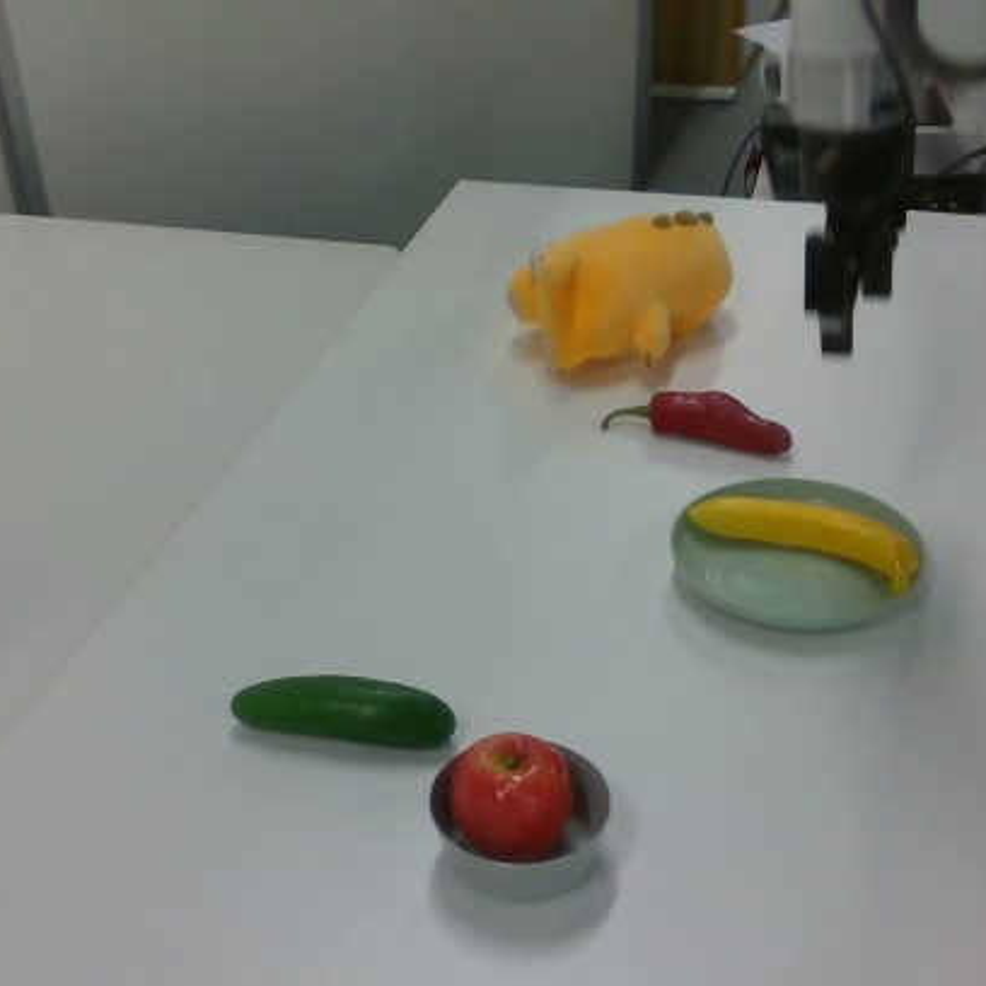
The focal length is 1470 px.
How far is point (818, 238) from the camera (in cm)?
101.2
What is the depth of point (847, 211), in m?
1.019
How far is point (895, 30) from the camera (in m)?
0.865
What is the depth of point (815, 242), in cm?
101.2
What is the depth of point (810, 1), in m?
0.943
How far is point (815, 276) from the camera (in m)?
1.023
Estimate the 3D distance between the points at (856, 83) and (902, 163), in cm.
7.6
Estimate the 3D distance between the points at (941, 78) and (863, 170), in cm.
12.7
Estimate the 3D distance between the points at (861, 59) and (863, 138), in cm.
5.9
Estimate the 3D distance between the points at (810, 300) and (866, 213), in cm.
7.4
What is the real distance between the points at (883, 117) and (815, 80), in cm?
5.1
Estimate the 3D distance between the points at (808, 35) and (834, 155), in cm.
8.4
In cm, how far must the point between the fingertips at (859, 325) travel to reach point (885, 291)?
4.4
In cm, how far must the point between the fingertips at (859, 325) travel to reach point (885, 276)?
4.7
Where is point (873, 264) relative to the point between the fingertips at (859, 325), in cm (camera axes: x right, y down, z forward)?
1.5, -4.8, 1.2
